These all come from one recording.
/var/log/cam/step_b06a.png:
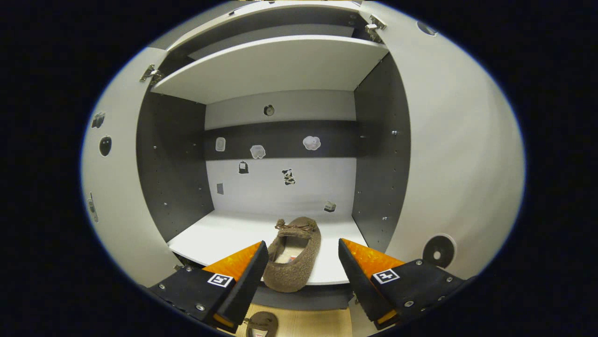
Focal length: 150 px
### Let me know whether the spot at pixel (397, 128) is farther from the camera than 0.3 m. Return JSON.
{"estimate": false}

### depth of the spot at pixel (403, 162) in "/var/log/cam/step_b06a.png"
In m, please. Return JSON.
{"estimate_m": 0.164}

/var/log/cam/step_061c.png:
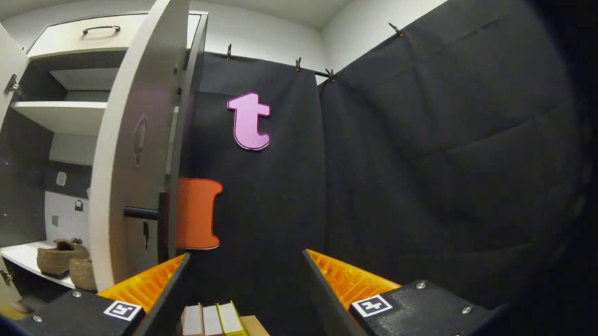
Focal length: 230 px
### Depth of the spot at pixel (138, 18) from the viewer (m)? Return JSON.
{"estimate_m": 0.312}

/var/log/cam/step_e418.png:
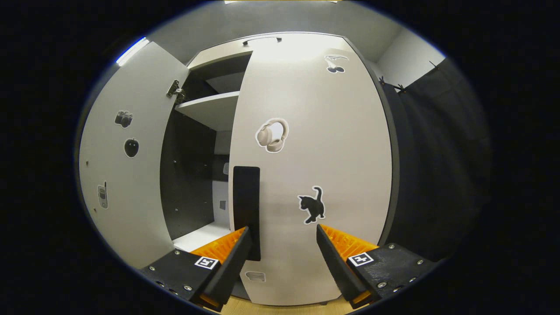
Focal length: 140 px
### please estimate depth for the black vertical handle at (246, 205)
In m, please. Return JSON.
{"estimate_m": 0.147}

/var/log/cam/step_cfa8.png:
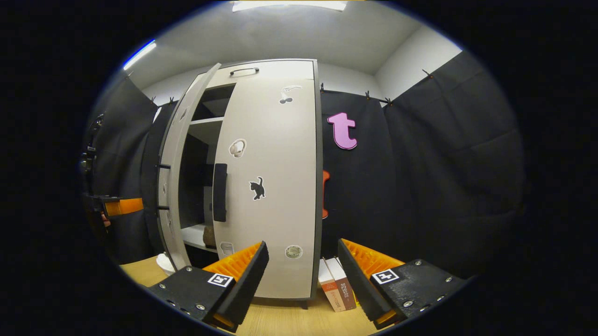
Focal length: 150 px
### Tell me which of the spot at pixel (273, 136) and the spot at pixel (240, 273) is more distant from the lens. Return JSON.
{"estimate": "spot at pixel (273, 136)"}

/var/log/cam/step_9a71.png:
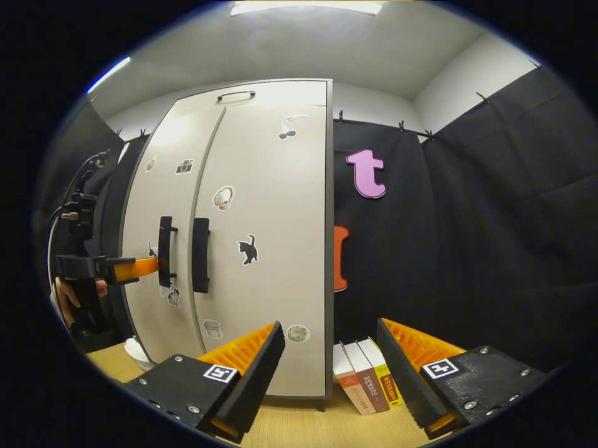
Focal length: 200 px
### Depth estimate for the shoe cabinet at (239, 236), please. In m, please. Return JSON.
{"estimate_m": 0.345}

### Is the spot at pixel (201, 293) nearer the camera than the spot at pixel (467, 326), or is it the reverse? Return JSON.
{"estimate": "spot at pixel (201, 293)"}

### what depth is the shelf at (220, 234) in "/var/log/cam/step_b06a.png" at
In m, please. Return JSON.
{"estimate_m": 0.346}

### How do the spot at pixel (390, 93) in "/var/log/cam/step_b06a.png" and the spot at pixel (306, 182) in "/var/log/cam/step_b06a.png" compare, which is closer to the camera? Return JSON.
{"estimate": "spot at pixel (390, 93) in \"/var/log/cam/step_b06a.png\""}

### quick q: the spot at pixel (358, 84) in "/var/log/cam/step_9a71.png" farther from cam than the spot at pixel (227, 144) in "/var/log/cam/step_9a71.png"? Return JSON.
{"estimate": true}

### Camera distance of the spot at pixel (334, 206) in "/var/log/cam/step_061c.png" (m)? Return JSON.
{"estimate_m": 0.891}

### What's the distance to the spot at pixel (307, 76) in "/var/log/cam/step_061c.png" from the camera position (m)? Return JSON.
{"estimate_m": 1.074}

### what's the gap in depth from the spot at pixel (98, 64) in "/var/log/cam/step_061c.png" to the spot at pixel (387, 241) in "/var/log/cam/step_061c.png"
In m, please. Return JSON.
{"estimate_m": 0.348}

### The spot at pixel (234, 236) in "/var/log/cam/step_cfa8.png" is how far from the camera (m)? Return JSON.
{"estimate_m": 0.306}

